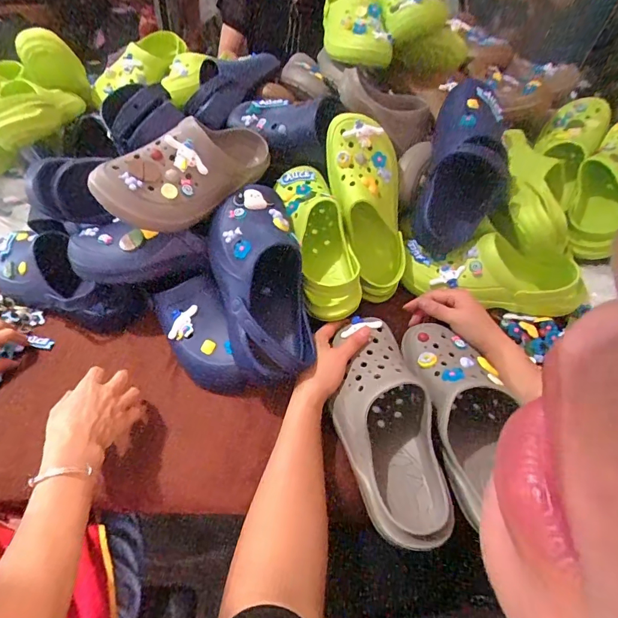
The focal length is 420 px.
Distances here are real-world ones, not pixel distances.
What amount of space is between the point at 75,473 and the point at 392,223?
52.9 centimetres

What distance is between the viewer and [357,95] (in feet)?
2.31

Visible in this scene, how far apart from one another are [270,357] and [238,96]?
1.693 feet

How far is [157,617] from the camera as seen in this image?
578 mm

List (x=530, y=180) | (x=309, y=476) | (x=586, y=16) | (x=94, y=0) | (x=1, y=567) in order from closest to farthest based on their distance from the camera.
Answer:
(x=1, y=567), (x=309, y=476), (x=530, y=180), (x=586, y=16), (x=94, y=0)

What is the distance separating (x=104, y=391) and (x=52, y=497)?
0.13 m

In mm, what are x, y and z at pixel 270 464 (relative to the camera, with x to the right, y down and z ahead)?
(-41, 169, 449)

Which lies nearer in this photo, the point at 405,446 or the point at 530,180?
the point at 405,446

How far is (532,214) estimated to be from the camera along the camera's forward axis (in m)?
0.63

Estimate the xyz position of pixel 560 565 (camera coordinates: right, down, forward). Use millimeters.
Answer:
(44, 45, 72)

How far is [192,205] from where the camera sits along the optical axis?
56.3 centimetres

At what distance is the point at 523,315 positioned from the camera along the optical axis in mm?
663

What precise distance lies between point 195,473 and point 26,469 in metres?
0.22

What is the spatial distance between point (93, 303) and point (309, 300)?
0.33m

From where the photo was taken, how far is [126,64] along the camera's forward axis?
2.935 feet

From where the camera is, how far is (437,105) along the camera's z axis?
0.81 m

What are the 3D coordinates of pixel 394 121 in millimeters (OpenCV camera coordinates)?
(156, -344, 761)

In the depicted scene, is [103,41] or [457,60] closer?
[457,60]

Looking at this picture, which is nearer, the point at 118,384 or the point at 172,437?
the point at 118,384

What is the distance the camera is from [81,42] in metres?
2.29

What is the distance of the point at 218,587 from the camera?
62.5cm

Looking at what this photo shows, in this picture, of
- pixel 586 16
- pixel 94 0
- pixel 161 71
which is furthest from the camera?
pixel 94 0

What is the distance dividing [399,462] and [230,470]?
0.21m
